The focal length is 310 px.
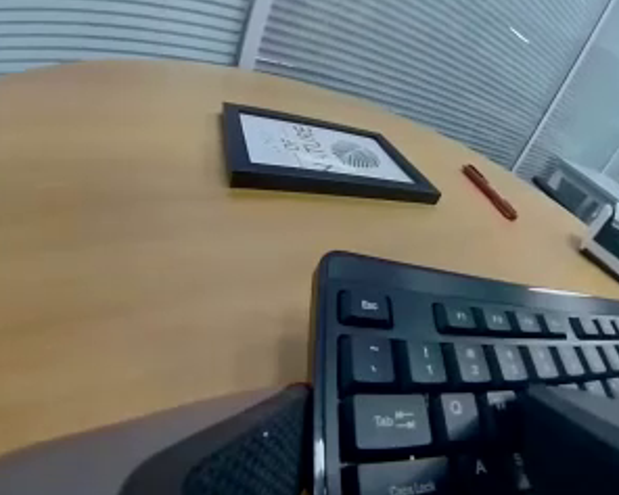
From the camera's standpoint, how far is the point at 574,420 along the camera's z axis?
0.048 meters

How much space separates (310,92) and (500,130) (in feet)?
2.580

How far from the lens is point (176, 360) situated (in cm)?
12.9

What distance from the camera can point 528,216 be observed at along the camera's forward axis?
0.374 metres

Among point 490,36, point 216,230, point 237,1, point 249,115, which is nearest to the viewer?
point 216,230

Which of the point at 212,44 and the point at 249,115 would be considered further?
the point at 212,44

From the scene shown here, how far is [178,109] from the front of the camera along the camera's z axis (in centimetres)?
32.1

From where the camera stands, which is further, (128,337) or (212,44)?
(212,44)

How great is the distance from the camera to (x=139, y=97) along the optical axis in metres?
0.321

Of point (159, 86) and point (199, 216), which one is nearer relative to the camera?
point (199, 216)

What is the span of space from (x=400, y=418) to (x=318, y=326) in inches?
1.46

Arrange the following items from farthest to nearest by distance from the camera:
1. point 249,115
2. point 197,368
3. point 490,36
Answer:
point 490,36
point 249,115
point 197,368

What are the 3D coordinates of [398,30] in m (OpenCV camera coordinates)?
(0.174, -0.503, 0.617)

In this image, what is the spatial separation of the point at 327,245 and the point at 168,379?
124mm

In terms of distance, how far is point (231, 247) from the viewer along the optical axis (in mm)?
188

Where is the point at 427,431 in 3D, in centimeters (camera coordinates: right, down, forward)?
(3.0, 5.3, 7.7)

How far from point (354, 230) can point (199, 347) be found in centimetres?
13.7

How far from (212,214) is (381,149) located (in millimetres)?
241

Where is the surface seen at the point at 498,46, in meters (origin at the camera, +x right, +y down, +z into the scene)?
(0.500, -0.587, 0.689)

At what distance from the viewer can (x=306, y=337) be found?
15.2 cm

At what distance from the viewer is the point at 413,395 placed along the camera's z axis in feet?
0.272

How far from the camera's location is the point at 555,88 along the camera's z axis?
840mm

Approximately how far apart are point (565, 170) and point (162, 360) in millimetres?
1569
